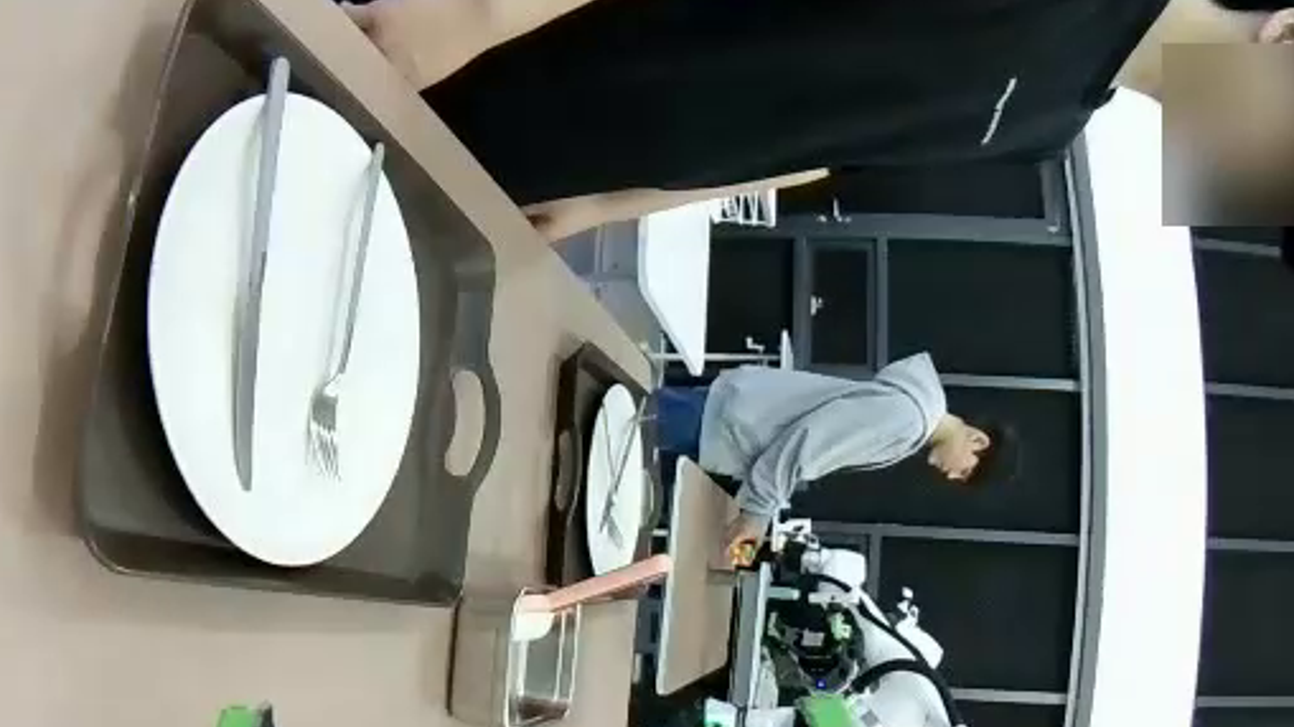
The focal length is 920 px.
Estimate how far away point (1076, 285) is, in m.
3.885
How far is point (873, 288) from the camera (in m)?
4.327
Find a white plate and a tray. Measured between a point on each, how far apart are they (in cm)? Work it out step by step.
White plate: pixel (298, 517), depth ≈ 49.8 cm
Tray: pixel (146, 524), depth ≈ 40.6 cm
Offset in the image plane ≈ 5.2 cm
Depth offset = 49.8 − 40.6 = 9.2 cm
Straight-line distance = √(offset in the image plane² + depth offset²) = √(5.2² + 9.2²) = 10.6 cm
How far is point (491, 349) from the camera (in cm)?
78.7
